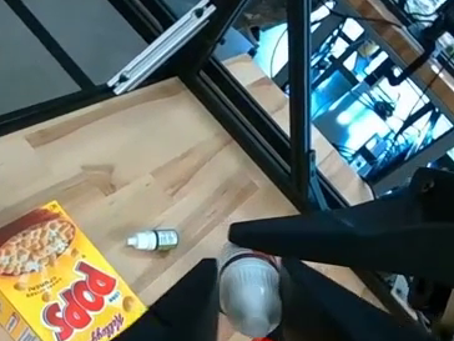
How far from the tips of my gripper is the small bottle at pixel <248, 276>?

It measures 0.2 cm.

